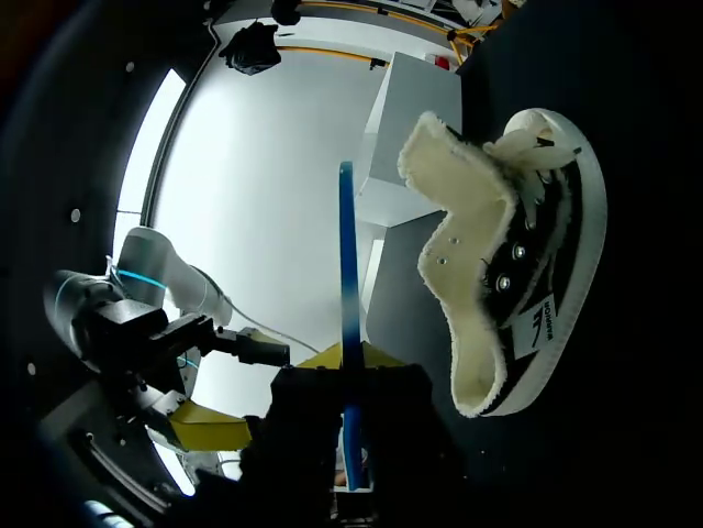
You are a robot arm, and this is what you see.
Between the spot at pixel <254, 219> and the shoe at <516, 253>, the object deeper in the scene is the spot at pixel <254, 219>.
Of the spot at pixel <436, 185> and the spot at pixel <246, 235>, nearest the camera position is the spot at pixel <436, 185>.
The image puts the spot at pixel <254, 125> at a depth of 141 centimeters.
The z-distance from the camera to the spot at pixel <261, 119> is 141 centimeters.
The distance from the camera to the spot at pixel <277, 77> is 134 centimeters.
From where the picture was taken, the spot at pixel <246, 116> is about 139 centimeters away.
